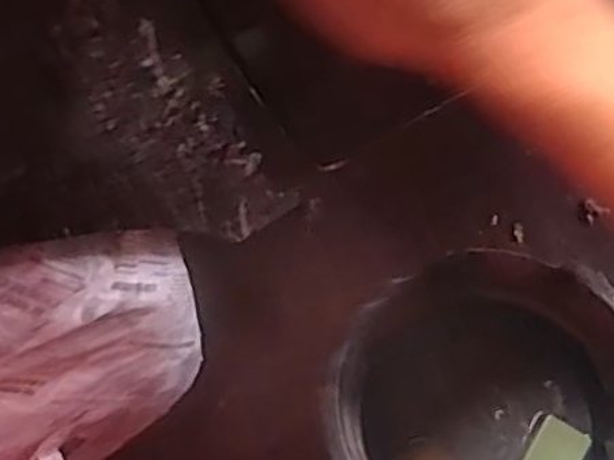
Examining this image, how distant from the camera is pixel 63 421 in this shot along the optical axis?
70.1 cm

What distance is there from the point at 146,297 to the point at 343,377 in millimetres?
177

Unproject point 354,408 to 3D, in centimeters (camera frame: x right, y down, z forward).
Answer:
(4.2, 15.1, 68.4)

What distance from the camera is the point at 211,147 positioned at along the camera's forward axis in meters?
0.454

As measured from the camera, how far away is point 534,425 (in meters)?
0.742

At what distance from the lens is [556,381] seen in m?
0.747

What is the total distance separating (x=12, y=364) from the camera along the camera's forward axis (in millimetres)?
563

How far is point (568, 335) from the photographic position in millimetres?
749

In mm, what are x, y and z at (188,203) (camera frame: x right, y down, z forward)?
(-64, -13, 503)

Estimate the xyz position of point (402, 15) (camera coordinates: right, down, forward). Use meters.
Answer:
(0.036, -0.075, 0.303)

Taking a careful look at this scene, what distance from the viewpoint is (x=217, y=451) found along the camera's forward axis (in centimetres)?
90.1

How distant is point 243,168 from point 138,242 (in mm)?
104

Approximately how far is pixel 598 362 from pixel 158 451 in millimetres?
456

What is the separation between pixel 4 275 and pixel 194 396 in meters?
0.465

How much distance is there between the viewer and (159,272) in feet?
1.982

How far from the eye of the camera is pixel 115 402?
728 mm
